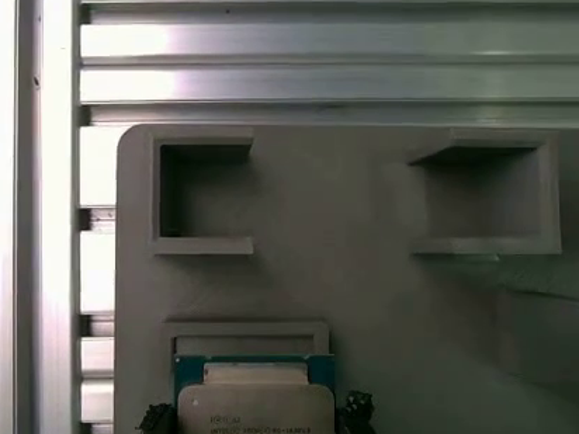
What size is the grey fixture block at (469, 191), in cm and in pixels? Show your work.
Real size ≈ 4.8 cm
Opposite edges: (420, 191), (557, 191)
Apparent size = 557 - 420 = 137 px
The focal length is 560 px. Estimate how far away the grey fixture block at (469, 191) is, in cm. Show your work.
Depth = focal length * real size / apparent size = 560 * 4.8 / 137 = 19.6 cm
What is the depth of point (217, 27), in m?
0.217
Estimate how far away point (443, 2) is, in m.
0.218
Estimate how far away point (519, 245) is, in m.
0.167
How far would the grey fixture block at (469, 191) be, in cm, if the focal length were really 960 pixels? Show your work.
Depth = focal length * real size / apparent size = 960 * 4.8 / 137 = 33.6 cm
